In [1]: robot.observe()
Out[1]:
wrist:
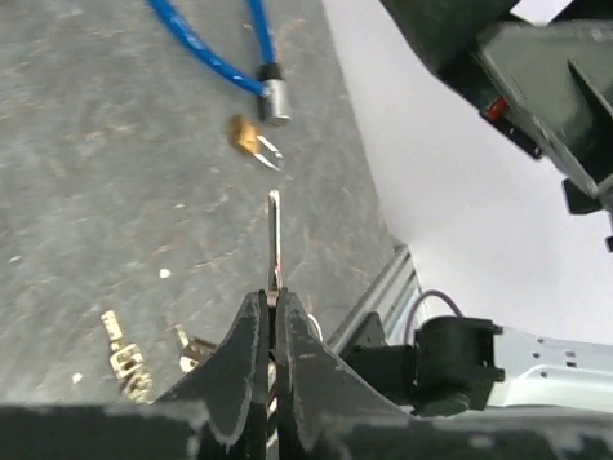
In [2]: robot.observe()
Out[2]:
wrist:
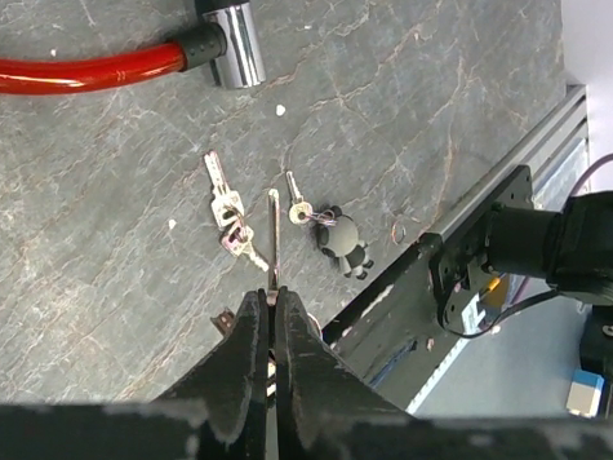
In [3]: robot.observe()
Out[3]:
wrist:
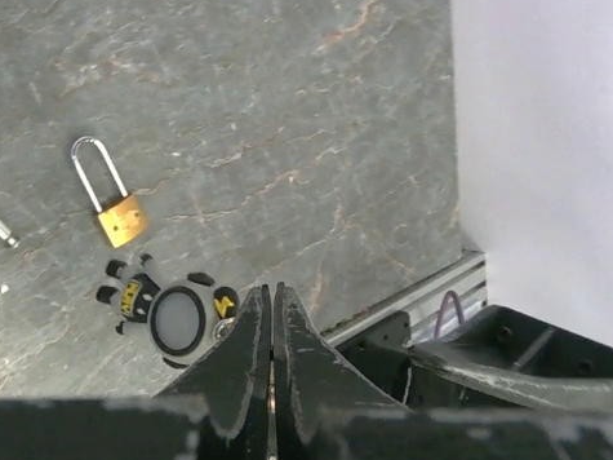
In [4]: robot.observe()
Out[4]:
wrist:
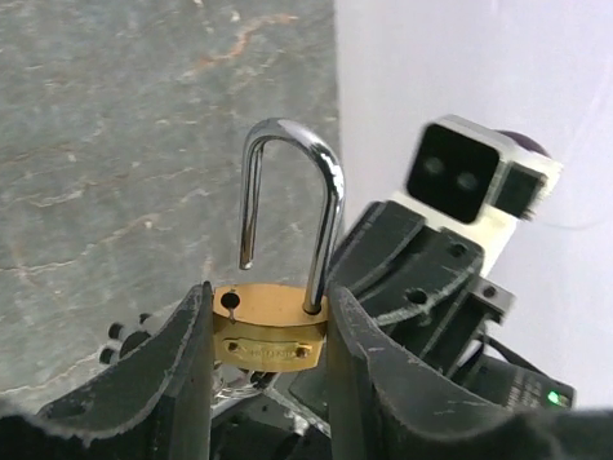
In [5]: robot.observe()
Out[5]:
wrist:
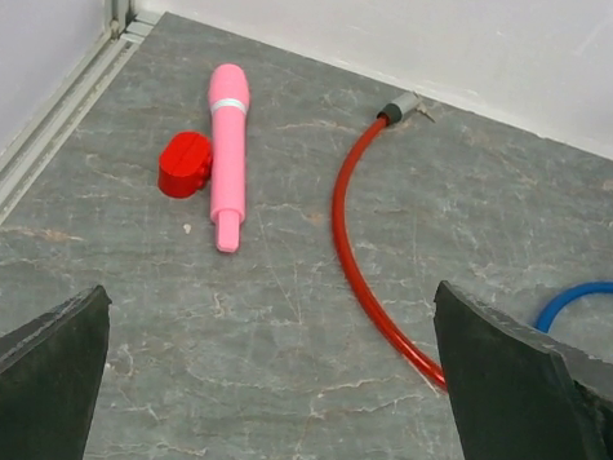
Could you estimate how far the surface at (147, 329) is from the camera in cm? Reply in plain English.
The camera's distance to the surface at (147, 329) comes out to 44.2 cm.

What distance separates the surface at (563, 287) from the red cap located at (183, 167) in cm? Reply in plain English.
The direct distance between the surface at (563, 287) and the red cap located at (183, 167) works out to 39.9 cm.

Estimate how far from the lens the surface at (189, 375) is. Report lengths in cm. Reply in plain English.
The camera sees the surface at (189, 375) at a depth of 42.7 cm.

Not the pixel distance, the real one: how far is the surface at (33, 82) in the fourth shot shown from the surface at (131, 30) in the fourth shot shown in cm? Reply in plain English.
The direct distance between the surface at (33, 82) in the fourth shot shown and the surface at (131, 30) in the fourth shot shown works out to 9.2 cm.

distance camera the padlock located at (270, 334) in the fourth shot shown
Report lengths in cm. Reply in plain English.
Along the camera's viewing axis, the padlock located at (270, 334) in the fourth shot shown is 14.6 cm out.

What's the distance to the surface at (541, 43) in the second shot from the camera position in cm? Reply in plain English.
The surface at (541, 43) in the second shot has a depth from the camera of 60.4 cm.

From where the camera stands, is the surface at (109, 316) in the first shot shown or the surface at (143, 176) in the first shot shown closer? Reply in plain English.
Comparing the surface at (109, 316) in the first shot shown and the surface at (143, 176) in the first shot shown, the smaller distance from the camera belongs to the surface at (109, 316) in the first shot shown.

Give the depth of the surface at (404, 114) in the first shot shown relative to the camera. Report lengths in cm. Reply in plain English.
The z-distance from the camera to the surface at (404, 114) in the first shot shown is 79.7 cm.

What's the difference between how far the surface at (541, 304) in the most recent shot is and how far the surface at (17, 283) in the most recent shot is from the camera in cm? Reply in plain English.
Seen from the camera, the surface at (541, 304) in the most recent shot lies further off than the surface at (17, 283) in the most recent shot by about 12.2 cm.

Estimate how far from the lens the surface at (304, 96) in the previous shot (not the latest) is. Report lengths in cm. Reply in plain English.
Looking through the camera, the surface at (304, 96) in the previous shot (not the latest) is about 58.8 cm away.

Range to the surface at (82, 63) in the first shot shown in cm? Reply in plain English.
The camera is separated from the surface at (82, 63) in the first shot shown by 34.5 cm.

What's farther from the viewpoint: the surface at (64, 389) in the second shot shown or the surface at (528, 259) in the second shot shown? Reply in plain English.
Of the surface at (64, 389) in the second shot shown and the surface at (528, 259) in the second shot shown, the one with the larger depth is the surface at (528, 259) in the second shot shown.

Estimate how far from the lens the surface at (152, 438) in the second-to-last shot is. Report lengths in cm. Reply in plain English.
The camera depth at the surface at (152, 438) in the second-to-last shot is 7.2 cm.

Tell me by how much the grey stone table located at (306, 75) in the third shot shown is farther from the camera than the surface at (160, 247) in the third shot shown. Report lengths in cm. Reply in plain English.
The range offset of the grey stone table located at (306, 75) in the third shot shown beyond the surface at (160, 247) in the third shot shown is 10.1 cm.

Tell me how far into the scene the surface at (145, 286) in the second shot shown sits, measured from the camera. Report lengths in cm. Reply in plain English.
Judging by eye, the surface at (145, 286) in the second shot shown is 27.4 cm from the camera.

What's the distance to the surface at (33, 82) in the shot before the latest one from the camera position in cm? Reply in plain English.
The surface at (33, 82) in the shot before the latest one is at a depth of 32.7 cm.

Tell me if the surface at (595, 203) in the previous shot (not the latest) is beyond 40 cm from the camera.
yes

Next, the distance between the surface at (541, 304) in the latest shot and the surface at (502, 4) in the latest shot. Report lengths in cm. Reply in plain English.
Measured in 3D, the distance from the surface at (541, 304) in the latest shot to the surface at (502, 4) in the latest shot is 34.2 cm.

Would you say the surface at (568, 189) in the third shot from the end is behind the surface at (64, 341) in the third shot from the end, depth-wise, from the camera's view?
yes

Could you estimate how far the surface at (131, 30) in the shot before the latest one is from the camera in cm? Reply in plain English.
The distance from the camera to the surface at (131, 30) in the shot before the latest one is 39.1 cm.

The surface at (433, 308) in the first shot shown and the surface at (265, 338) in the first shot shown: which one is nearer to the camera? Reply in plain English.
Of the surface at (433, 308) in the first shot shown and the surface at (265, 338) in the first shot shown, the one in front from the camera's view is the surface at (265, 338) in the first shot shown.

